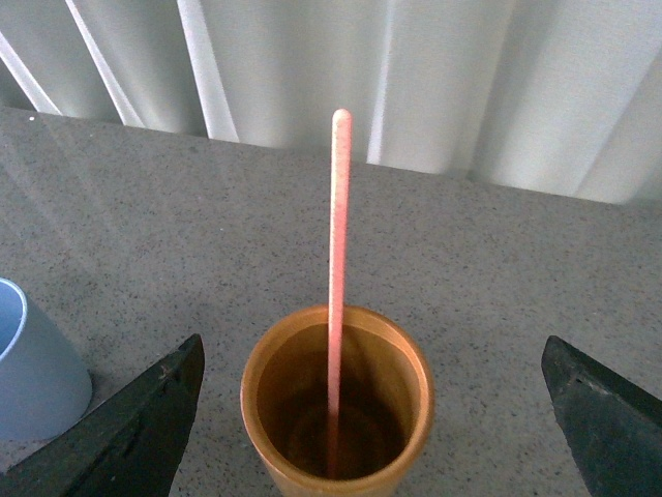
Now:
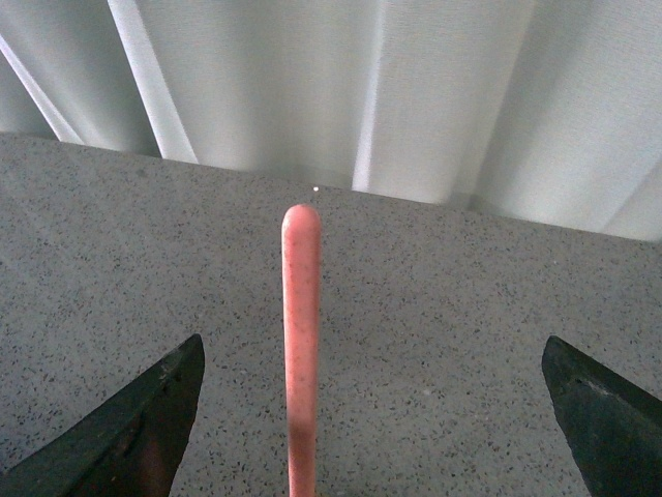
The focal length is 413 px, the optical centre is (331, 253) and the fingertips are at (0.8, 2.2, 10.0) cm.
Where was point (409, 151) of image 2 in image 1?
[413, 127]
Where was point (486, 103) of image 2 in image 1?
[478, 84]
